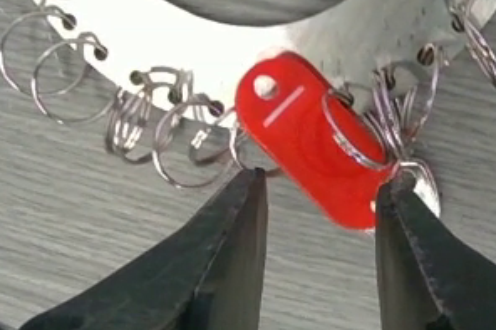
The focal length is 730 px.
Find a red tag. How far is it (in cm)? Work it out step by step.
Location: (285, 91)
Endpoints: (287, 171), (349, 110)
Size in the image = sqrt((349 - 287)^2 + (171 - 110)^2) = 87 px
True size ≈ 2.1 cm
Distance from the camera = focal length * true size / size in the image = 730 * 2.1 / 87 = 17.6 cm
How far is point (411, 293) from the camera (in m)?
0.088
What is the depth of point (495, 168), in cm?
17.9
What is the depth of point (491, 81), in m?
0.173
